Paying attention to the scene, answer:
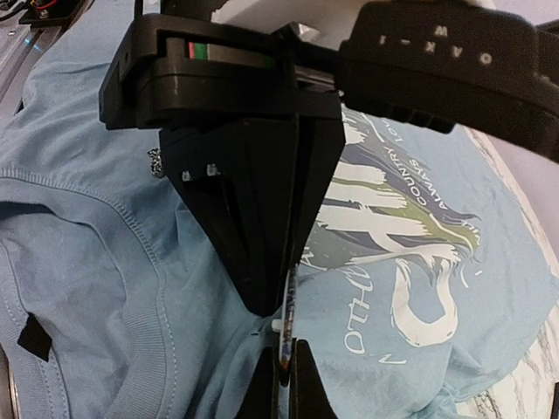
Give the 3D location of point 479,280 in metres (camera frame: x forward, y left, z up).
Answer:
(0.244, -0.204, -0.072)

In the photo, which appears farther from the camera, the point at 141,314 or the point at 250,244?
the point at 141,314

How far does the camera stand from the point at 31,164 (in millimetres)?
137

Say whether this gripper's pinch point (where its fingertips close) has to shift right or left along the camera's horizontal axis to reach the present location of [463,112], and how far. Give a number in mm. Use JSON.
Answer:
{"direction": "right", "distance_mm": 31}

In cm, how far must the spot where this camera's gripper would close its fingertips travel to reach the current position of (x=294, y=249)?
4.0

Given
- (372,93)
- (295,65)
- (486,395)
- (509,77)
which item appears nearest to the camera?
(509,77)

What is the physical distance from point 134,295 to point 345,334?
0.110 meters

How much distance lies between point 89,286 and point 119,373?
0.045 m

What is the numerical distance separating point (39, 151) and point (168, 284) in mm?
117

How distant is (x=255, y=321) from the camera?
14.0cm

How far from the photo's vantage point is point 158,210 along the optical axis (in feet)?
0.545

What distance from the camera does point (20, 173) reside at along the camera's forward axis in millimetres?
129

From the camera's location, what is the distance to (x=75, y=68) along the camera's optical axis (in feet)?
0.661

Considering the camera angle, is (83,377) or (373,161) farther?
(373,161)

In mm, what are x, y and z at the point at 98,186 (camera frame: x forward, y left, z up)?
(158, 103, 12)

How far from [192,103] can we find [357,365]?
14.3 cm

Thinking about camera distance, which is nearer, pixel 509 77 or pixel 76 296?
pixel 509 77

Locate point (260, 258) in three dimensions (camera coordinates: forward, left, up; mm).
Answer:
(105, 4, -18)

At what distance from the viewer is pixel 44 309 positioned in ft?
0.346

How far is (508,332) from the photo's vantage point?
0.222 m

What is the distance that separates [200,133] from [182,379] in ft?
0.344

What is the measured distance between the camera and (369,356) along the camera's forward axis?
146mm

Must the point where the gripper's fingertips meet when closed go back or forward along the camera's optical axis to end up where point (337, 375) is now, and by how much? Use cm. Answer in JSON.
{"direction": "forward", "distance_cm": 3.7}

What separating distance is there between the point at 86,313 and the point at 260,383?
96mm

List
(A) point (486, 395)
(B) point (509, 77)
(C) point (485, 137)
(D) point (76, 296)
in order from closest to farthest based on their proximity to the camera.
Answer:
(B) point (509, 77) < (D) point (76, 296) < (A) point (486, 395) < (C) point (485, 137)

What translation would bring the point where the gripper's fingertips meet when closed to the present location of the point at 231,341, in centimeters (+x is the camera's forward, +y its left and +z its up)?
(4.1, 2.1, -1.3)

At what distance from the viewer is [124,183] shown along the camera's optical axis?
0.546 ft
